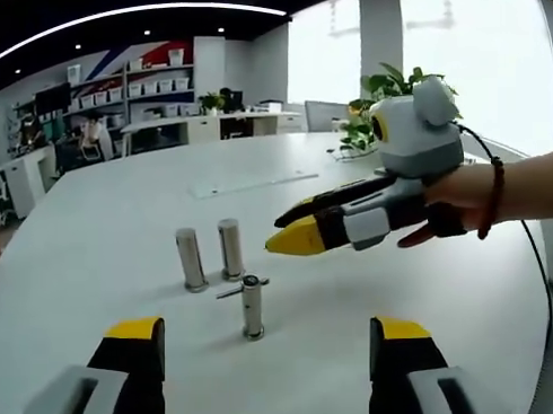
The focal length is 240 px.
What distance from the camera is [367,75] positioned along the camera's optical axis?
2445 millimetres

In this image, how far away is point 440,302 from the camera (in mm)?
203

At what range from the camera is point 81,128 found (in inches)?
139.92

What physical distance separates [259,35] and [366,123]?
5.241m

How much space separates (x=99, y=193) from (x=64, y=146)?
3832 millimetres

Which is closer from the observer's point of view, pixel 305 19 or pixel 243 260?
pixel 243 260

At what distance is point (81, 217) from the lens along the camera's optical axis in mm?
355

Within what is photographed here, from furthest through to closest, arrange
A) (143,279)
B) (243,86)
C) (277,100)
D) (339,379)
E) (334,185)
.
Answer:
(243,86), (277,100), (334,185), (143,279), (339,379)

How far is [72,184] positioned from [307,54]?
3971 mm

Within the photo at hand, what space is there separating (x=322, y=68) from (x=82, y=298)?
3.905 meters

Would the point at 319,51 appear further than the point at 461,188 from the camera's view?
Yes

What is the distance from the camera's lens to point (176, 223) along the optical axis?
34.6 cm

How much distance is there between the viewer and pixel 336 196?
0.711ft

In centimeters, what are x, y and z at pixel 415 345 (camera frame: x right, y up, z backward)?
(5.7, -5.4, -7.2)

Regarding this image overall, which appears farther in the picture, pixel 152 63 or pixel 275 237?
pixel 152 63

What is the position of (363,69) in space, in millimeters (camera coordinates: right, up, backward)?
(1097, 1694, -2456)

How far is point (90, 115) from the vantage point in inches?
141.04

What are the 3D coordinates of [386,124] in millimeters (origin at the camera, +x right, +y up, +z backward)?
(85, 64, -163)

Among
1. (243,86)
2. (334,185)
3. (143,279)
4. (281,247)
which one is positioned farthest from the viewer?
(243,86)

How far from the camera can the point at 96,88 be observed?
352.0 cm

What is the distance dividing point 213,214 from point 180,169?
1.004 feet

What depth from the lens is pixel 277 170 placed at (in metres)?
0.597

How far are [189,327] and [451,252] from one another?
1.189ft
